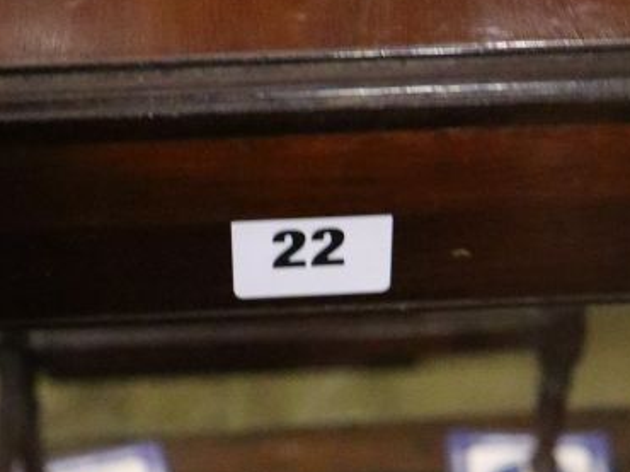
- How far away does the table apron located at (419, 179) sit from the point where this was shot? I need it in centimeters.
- ~47.8 cm
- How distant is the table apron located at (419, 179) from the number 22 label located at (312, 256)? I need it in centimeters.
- ~3.3 cm
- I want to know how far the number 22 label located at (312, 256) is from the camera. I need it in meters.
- ~0.490 m
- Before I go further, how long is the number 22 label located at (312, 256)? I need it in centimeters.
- ~3.7 cm
